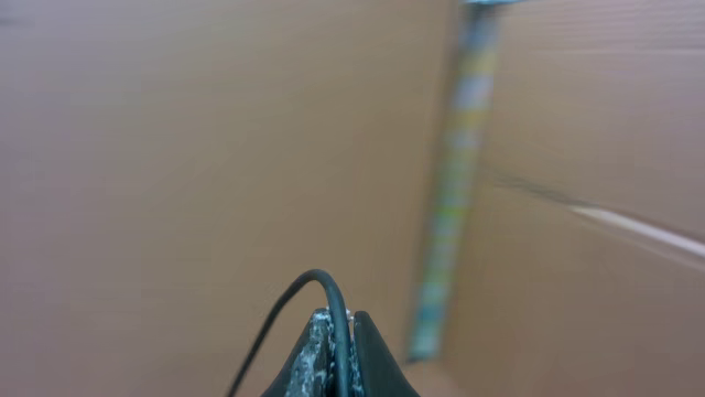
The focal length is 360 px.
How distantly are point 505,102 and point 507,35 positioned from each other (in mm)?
96

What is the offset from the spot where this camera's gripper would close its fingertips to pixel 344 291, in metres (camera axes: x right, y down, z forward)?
(-0.009, 0.126, 0.510)

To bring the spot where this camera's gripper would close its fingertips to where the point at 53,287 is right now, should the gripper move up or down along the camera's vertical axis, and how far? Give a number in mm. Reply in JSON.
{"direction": "down", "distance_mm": 68}

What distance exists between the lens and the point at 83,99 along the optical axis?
36.2cm

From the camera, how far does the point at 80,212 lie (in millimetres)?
393

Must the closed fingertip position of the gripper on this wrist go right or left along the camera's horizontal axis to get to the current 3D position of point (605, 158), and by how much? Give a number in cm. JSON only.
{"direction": "right", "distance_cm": 31.2}

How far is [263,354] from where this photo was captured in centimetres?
56.7

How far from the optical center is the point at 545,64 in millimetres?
484

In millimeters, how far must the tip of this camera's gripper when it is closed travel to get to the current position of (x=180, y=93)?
391

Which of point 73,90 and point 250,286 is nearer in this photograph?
point 73,90

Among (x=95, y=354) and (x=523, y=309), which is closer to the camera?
(x=95, y=354)

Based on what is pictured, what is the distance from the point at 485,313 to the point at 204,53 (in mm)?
602

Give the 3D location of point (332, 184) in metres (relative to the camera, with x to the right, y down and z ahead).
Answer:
(-0.026, -0.018, 0.529)

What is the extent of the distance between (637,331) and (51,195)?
2.245 feet

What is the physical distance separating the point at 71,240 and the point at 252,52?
0.973 feet

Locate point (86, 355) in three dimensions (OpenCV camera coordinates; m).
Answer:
(-0.329, 0.199, 0.443)

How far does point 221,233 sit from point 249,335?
179 millimetres

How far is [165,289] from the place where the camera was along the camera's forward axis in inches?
18.24

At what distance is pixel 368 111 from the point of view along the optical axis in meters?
0.517

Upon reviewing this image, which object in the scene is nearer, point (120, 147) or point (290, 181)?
point (120, 147)

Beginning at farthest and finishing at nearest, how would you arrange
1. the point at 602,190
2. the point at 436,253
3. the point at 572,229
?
the point at 436,253
the point at 572,229
the point at 602,190

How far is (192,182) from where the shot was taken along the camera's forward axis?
0.437 m

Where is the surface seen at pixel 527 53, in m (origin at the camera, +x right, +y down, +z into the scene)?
(0.253, -0.204, 0.506)

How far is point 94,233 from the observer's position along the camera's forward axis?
1.328 ft

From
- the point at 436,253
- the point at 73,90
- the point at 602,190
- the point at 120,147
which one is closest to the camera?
the point at 73,90

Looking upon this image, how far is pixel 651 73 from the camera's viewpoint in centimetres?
38.0

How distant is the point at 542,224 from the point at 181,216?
49.7cm
